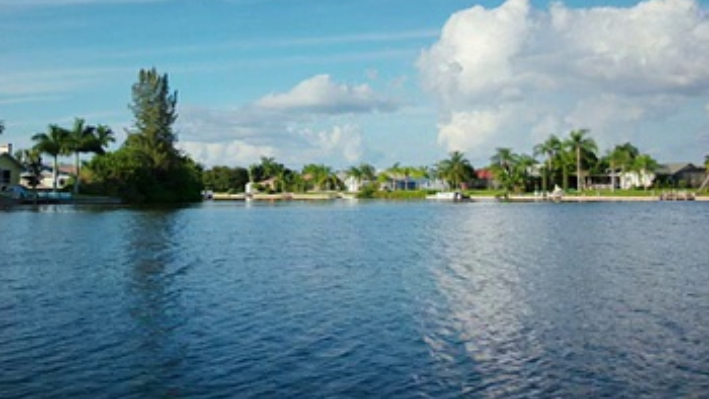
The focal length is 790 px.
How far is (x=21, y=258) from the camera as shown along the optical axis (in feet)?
126

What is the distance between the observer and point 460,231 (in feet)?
225

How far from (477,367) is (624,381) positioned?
303 cm

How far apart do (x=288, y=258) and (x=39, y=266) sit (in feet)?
43.0

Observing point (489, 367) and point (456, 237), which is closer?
point (489, 367)

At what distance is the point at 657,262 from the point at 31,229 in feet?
146

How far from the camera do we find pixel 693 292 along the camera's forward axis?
3001 centimetres

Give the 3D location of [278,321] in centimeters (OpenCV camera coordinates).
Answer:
(-225, 354, 2316)

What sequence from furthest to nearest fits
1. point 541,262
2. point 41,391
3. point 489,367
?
point 541,262, point 489,367, point 41,391

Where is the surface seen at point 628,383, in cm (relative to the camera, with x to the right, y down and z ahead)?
(554, 373, 1684)

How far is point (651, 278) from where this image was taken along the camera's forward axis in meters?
34.4

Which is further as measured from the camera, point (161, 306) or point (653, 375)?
point (161, 306)

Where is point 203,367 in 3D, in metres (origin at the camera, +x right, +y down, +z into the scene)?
(-3.35, 3.70, 17.44)

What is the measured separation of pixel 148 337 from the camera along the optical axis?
20.4 meters

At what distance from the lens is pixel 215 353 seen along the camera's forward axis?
18839mm

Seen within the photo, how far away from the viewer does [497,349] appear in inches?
786

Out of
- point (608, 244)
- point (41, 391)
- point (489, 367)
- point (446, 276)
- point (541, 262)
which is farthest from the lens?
point (608, 244)

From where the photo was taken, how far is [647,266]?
39256 mm

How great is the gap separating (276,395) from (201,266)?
914 inches

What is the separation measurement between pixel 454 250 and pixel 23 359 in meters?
34.2

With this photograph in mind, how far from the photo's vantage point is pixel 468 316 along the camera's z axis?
24.6m

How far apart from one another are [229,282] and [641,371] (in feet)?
58.3

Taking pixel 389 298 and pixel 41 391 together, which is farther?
pixel 389 298
